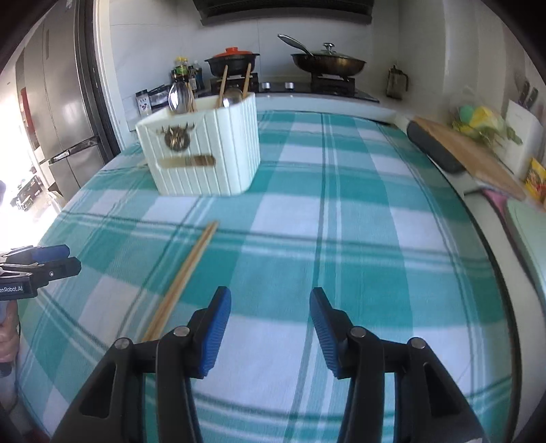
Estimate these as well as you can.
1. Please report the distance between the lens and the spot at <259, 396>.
12.2 cm
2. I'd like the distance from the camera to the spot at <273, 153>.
37.5 cm
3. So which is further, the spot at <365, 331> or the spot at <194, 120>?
the spot at <194, 120>
